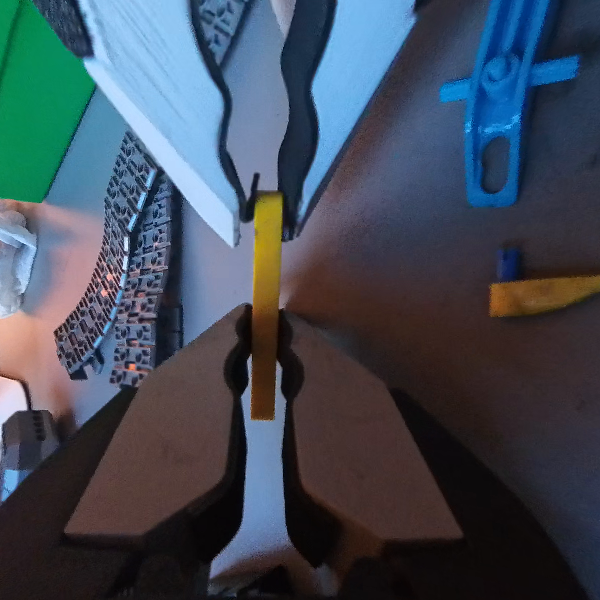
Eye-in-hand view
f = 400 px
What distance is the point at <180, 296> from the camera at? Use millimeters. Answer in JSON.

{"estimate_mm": 199}

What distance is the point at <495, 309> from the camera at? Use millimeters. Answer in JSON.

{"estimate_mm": 104}

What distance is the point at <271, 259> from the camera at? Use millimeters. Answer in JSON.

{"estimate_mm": 120}

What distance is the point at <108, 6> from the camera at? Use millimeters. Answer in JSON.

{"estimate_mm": 72}

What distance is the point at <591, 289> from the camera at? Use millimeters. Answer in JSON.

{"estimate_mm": 95}

